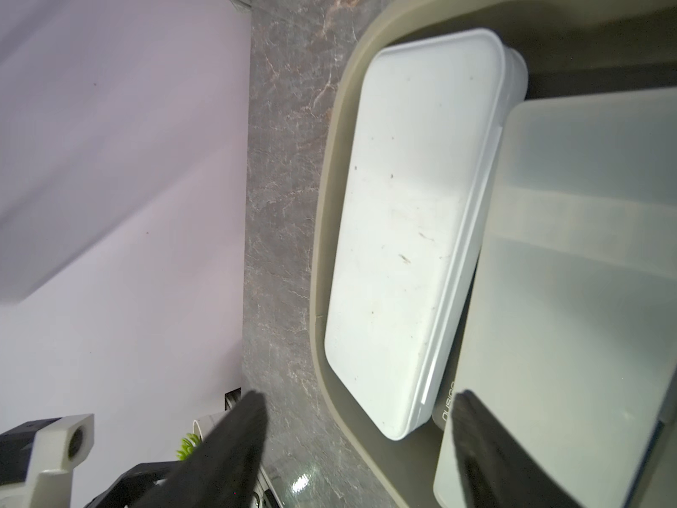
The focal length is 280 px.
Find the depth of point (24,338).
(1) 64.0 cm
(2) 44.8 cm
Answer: 2
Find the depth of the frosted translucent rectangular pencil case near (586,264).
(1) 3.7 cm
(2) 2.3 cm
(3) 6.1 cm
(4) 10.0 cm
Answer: 4
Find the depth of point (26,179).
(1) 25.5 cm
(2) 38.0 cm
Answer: 2
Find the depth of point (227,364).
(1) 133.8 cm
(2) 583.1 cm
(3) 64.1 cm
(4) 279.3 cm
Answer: 3
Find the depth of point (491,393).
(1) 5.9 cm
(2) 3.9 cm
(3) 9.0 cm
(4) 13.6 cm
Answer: 4
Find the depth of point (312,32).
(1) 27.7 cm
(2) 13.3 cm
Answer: 1
